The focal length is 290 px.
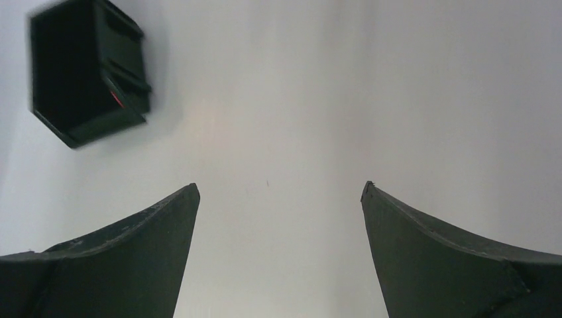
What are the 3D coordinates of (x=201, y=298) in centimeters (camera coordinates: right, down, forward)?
(-9.4, 16.0, 32.6)

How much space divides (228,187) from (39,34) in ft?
1.012

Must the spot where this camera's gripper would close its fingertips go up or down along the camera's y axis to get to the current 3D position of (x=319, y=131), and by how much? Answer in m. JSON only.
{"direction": "up", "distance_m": 0.048}

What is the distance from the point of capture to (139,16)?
1.364 ft

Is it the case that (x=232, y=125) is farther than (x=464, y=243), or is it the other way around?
(x=232, y=125)

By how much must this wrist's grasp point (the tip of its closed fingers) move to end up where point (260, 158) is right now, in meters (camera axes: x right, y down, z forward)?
(-0.026, -0.018, 0.184)

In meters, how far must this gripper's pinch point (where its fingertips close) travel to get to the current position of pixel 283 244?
0.179

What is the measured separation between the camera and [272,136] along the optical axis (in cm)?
33.4

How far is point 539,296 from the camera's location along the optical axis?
51 mm

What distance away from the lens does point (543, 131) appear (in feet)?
0.865

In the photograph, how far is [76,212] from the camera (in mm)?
393

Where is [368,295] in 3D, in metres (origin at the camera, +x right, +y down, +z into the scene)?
(0.084, 0.135, 0.281)

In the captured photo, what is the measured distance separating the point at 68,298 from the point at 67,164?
443mm

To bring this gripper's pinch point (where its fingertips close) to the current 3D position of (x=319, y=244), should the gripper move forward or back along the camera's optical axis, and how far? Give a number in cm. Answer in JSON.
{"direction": "forward", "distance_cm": 15.2}

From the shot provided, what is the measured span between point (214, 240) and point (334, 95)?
0.708 feet

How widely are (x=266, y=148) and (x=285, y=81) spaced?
0.275 feet

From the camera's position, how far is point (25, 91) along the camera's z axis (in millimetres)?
459

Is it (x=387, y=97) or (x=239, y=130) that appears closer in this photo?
(x=387, y=97)

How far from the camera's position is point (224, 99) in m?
0.357

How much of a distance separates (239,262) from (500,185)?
0.275 m

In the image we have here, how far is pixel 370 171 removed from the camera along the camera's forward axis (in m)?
0.299

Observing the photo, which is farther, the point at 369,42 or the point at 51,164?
the point at 51,164

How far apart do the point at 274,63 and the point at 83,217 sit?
331mm

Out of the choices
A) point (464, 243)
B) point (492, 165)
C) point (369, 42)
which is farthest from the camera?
point (369, 42)

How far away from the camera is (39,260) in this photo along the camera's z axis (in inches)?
2.14

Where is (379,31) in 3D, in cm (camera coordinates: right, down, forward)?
(10.8, -14.3, 31.8)

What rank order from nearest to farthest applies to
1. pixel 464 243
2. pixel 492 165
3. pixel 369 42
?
pixel 464 243
pixel 492 165
pixel 369 42
